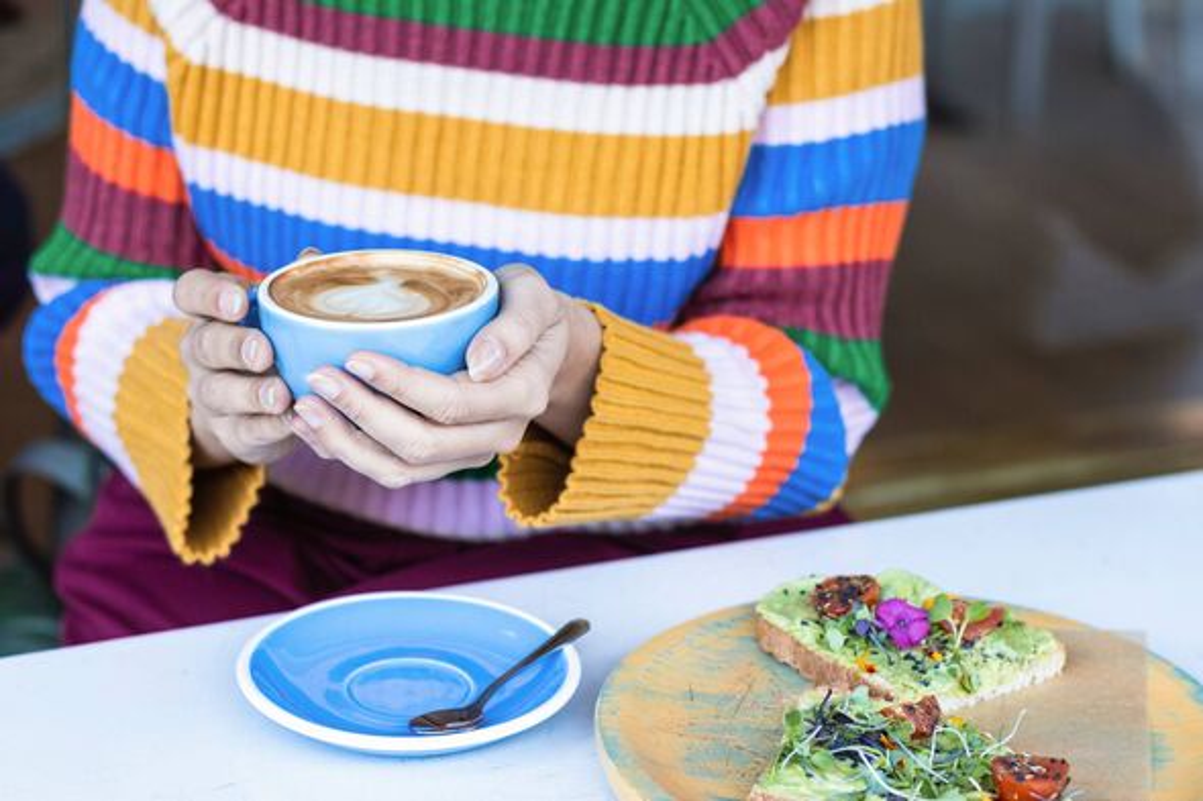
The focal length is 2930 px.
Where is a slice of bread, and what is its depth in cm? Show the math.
Pixel: (883, 681)
Edges: (757, 632), (1051, 677)
Size in the image = √((1051 − 757)² + (677 − 632)²) = 297 px
True size ≈ 12.9 cm
Depth = focal length × true size ÷ size in the image = 2930 × 12.9 ÷ 297 = 127.3 cm
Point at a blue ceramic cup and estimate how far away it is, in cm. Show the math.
Pixel: (374, 337)
Edges: (251, 325), (496, 308)
Size in the image = √((496 − 251)² + (325 − 308)²) = 246 px
True size ≈ 10.2 cm
Depth = focal length × true size ÷ size in the image = 2930 × 10.2 ÷ 246 = 121.5 cm
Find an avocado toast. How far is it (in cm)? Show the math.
Pixel: (904, 641)
Edges: (757, 616), (1063, 665)
Size in the image = √((1063 − 757)² + (665 − 616)²) = 310 px
True size ≈ 13.6 cm
Depth = focal length × true size ÷ size in the image = 2930 × 13.6 ÷ 310 = 128.5 cm
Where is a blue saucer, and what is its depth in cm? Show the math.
Pixel: (400, 671)
Edges: (237, 671), (580, 667)
Size in the image = √((580 − 237)² + (671 − 667)²) = 343 px
True size ≈ 15.0 cm
Depth = focal length × true size ÷ size in the image = 2930 × 15.0 ÷ 343 = 128.1 cm
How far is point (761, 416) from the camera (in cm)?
153.5
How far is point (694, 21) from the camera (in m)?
1.578
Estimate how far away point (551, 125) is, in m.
1.570
